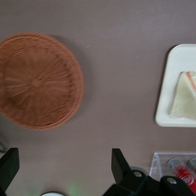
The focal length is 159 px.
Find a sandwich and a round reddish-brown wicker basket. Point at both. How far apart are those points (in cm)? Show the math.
Sandwich: at (187, 98), depth ≈ 50.4 cm
Round reddish-brown wicker basket: at (34, 79), depth ≈ 49.8 cm
Difference across the image ≈ 49.0 cm
Depth difference = 50.4 - 49.8 = 0.6 cm
Distance = sqrt(difference across the image^2 + depth difference^2) = sqrt(49.0^2 + 0.6^2) = 49.0 cm
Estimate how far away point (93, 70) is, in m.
0.491
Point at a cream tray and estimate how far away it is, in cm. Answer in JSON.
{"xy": [185, 59], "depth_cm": 46.4}
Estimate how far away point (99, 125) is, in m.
0.562
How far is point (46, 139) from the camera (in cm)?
59.6
